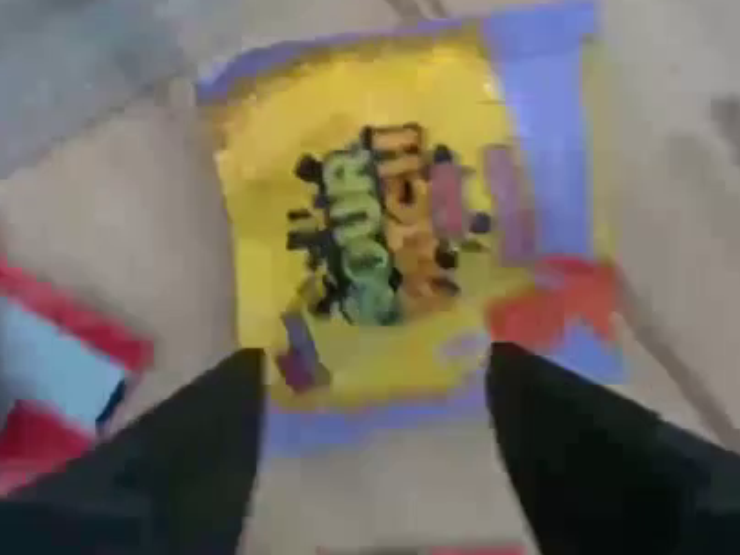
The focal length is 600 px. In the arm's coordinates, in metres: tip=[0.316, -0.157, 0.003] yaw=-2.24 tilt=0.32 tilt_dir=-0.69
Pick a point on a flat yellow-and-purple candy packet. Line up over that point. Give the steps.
Flat yellow-and-purple candy packet: pixel (407, 229)
Spot straight below the gripper: (378, 360)
Error right in the image ≈ 0.006 m
Error up in the image ≈ 0.028 m
Image right, in the arm's axes = (cos(yaw), sin(yaw)) = (cos(-2.24), sin(-2.24)) = (-0.620, -0.784)
Image up, in the arm's axes = (-sin(yaw), cos(yaw)) = (0.784, -0.620)
Move = error right × image right + error up × image up = 0.006 × (-0.620, -0.784) + 0.028 × (0.784, -0.620) = (0.018, -0.022) m
Target = tip + move = (0.316, -0.157) + (0.018, -0.022) = (0.334, -0.179) m
Length of the move = √(0.018² + (-0.022)²) = 0.028 m
Already lined up (within 0.02 m)? 0.028 ≥ 0.02, so no
